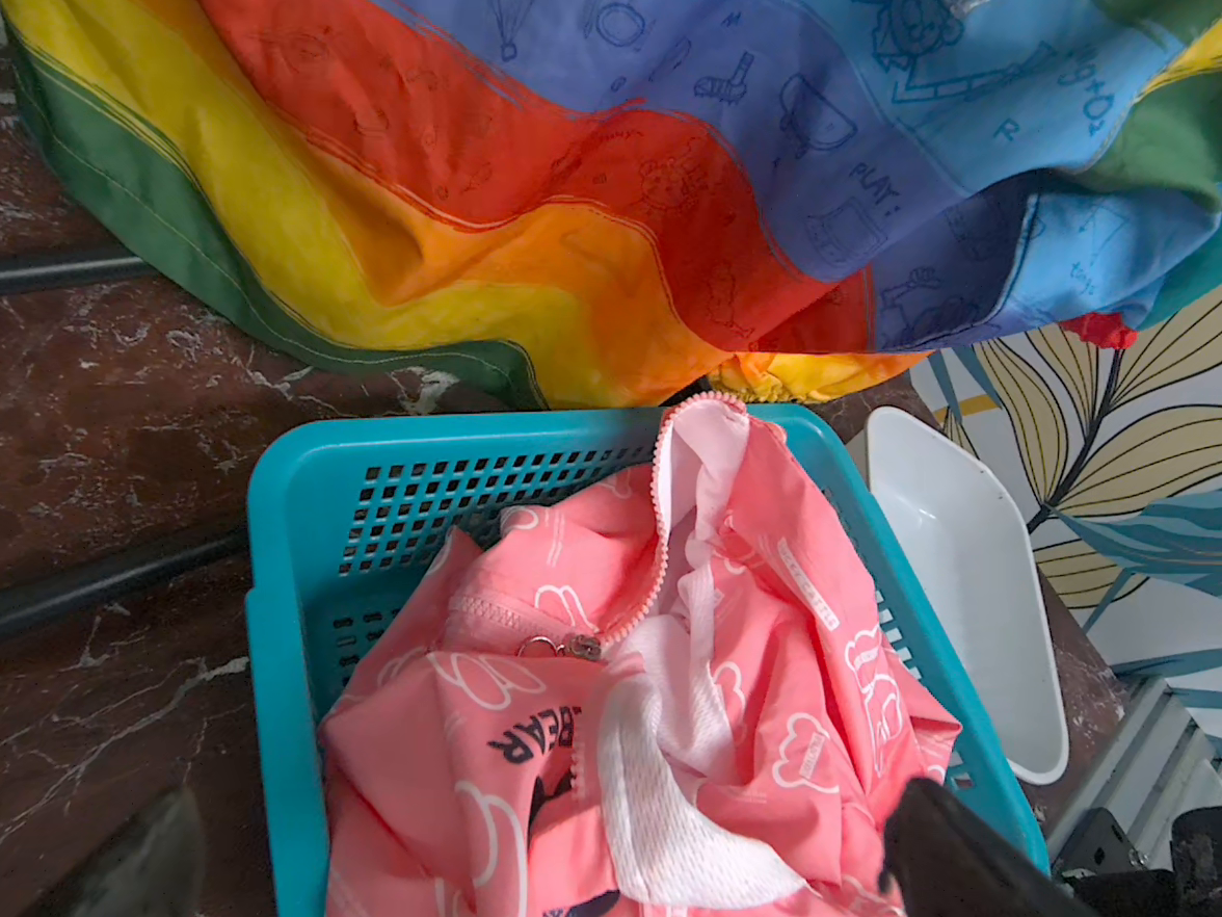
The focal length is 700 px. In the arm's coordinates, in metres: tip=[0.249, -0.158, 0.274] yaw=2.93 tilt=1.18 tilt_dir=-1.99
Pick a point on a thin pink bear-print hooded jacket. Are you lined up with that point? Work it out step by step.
Thin pink bear-print hooded jacket: pixel (635, 725)
Spot straight below the gripper: (301, 908)
Error right in the image ≈ 0.073 m
Error up in the image ≈ 0.040 m
Image right, in the arm's axes = (cos(yaw), sin(yaw)) = (cos(2.93), sin(2.93)) = (-0.978, 0.210)
Image up, in the arm's axes = (-sin(yaw), cos(yaw)) = (-0.210, -0.978)
Move = error right × image right + error up × image up = 0.073 × (-0.978, 0.210) + 0.040 × (-0.210, -0.978) = (-0.080, -0.024) m
Target = tip + move = (0.249, -0.158) + (-0.080, -0.024) = (0.169, -0.182) m
Distance to move = √((-0.080)² + (-0.024)²) = 0.084 m
Lined up (within 0.02 m)? 0.084 ≥ 0.02, so no
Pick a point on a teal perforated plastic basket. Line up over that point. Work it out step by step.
Teal perforated plastic basket: pixel (365, 491)
Spot straight below the gripper: (301, 908)
Error right in the image ≈ 0.000 m
Error up in the image ≈ 0.143 m
Image right, in the arm's axes = (cos(yaw), sin(yaw)) = (cos(2.93), sin(2.93)) = (-0.978, 0.210)
Image up, in the arm's axes = (-sin(yaw), cos(yaw)) = (-0.210, -0.978)
Move = error right × image right + error up × image up = 0.000 × (-0.978, 0.210) + 0.143 × (-0.210, -0.978) = (-0.030, -0.140) m
Target = tip + move = (0.249, -0.158) + (-0.030, -0.140) = (0.219, -0.298) m
Distance to move = √((-0.030)² + (-0.140)²) = 0.143 m
Lined up already (within 0.02 m)? 0.143 ≥ 0.02, so no
